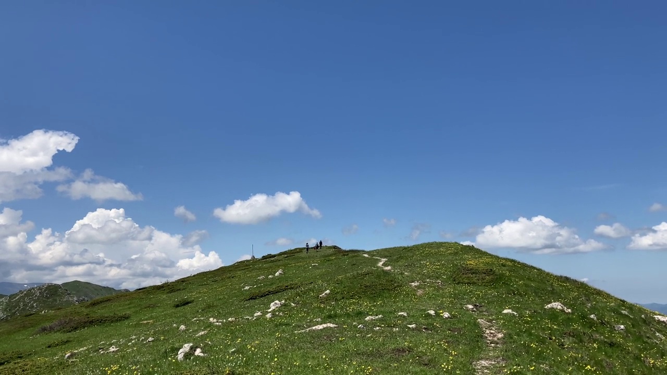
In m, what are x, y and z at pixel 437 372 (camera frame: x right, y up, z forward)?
(5.86, -10.42, 20.39)

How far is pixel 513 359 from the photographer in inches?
944

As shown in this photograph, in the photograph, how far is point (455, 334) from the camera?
27.6 meters

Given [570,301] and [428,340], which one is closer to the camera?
[428,340]

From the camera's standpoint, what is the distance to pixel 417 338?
25969 millimetres

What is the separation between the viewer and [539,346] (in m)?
26.0

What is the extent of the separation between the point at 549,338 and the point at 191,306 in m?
42.4

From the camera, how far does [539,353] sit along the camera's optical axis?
81.8ft

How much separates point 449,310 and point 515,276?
16121 millimetres

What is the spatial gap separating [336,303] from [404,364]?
679 inches

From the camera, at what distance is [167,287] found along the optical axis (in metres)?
73.9

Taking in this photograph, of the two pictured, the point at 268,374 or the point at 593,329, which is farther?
the point at 593,329

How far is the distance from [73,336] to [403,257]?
48.0 m

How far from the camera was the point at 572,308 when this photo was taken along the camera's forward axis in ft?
116

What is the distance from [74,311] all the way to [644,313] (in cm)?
8507

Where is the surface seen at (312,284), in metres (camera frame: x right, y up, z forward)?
(-2.74, -12.96, 48.19)

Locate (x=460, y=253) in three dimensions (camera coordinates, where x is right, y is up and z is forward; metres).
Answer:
(21.46, -11.15, 61.12)

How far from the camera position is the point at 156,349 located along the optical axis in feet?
88.0

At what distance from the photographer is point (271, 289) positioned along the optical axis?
4988 cm

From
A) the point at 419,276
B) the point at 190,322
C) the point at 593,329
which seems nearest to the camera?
the point at 593,329

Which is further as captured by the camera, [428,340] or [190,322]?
[190,322]

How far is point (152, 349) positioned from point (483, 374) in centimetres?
2329

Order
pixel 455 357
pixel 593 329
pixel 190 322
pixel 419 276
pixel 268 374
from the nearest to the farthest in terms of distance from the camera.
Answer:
1. pixel 268 374
2. pixel 455 357
3. pixel 593 329
4. pixel 190 322
5. pixel 419 276
